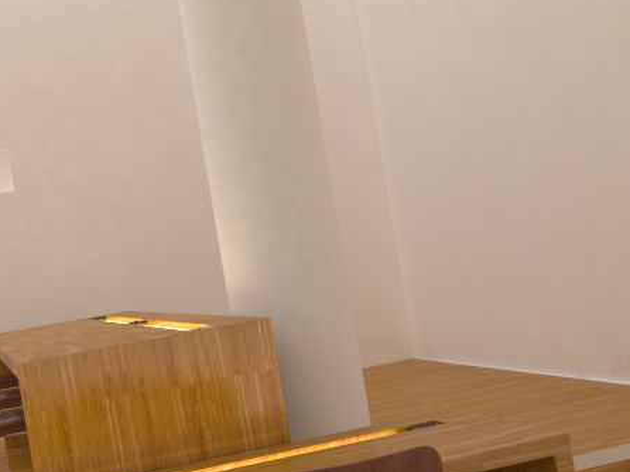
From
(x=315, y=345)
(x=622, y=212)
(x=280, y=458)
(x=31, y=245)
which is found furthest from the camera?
(x=31, y=245)

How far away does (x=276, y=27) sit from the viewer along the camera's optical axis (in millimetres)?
4276

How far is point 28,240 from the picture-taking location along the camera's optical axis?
7.15m

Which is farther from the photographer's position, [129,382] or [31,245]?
[31,245]

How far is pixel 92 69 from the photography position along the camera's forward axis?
7.31 meters

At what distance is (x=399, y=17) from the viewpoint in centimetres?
716

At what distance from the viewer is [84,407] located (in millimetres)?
3604

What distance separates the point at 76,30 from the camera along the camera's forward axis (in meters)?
7.30

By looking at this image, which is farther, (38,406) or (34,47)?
(34,47)

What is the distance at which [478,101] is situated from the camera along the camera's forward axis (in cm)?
633

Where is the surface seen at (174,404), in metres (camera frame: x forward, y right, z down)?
(3.68, -0.41, 0.50)

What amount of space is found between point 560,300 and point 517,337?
0.55 m

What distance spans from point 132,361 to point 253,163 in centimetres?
91

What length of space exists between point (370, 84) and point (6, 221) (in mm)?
2360

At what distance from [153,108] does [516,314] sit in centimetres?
253

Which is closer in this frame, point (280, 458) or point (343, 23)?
point (280, 458)

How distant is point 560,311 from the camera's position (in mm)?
5829

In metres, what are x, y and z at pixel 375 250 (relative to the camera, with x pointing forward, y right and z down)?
(7.74, 0.37, 0.09)

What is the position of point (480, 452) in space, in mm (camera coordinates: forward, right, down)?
(3103, 411, 538)

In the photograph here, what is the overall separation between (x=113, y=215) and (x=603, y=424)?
3.67m

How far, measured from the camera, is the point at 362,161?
775cm

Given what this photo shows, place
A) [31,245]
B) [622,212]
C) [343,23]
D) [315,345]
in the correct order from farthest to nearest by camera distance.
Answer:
[343,23] → [31,245] → [622,212] → [315,345]

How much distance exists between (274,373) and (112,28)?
4080 millimetres
